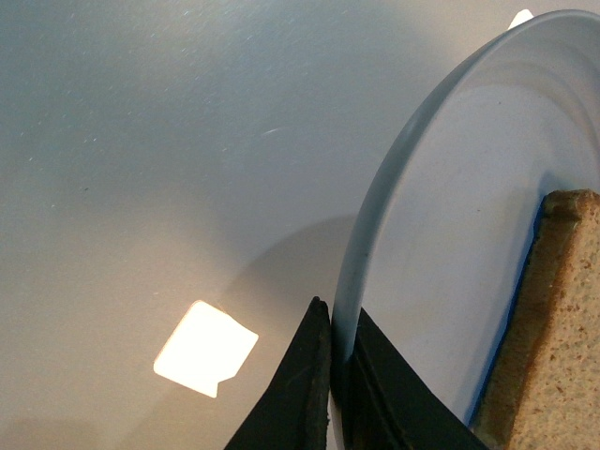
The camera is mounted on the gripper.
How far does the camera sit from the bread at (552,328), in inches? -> around 5.4 in
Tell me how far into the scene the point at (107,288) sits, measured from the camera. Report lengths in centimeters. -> around 17.0 cm
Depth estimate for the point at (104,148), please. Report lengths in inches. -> around 6.5 in
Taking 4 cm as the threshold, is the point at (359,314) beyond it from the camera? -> yes
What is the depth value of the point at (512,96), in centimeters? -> around 13.2 cm
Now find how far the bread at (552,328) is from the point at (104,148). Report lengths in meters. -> around 0.196 m
